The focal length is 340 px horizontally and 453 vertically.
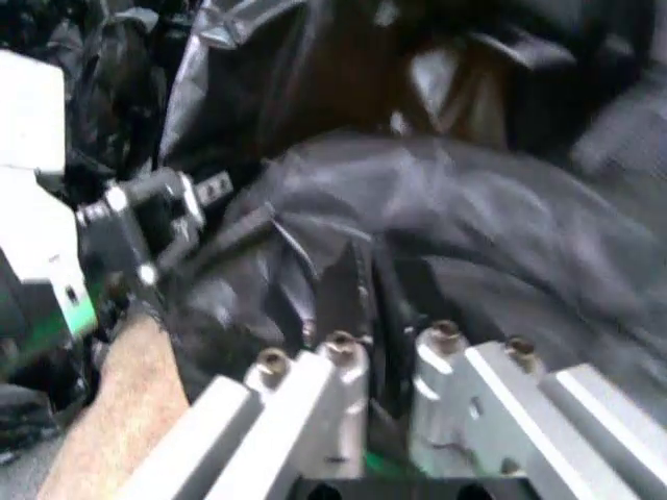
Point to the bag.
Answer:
(459, 240)

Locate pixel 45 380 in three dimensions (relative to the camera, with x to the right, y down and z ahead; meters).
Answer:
(-0.503, 0.170, 0.589)

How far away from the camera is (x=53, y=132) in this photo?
0.176 meters

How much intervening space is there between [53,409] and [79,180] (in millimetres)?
303

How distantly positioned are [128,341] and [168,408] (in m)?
0.147

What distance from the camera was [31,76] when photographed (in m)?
0.172

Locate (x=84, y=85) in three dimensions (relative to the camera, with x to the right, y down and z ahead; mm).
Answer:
(-408, -207, 556)

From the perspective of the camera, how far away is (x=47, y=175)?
0.176 metres

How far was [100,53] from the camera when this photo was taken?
54.7cm

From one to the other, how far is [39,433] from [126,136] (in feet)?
1.380

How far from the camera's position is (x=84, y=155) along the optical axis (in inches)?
23.22

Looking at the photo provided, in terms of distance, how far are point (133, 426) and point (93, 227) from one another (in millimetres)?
480

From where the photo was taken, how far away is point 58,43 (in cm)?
52.0

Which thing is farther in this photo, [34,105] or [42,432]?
[42,432]

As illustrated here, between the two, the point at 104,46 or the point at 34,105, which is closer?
the point at 34,105

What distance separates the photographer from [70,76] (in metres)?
0.544

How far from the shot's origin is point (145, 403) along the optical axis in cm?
57.6
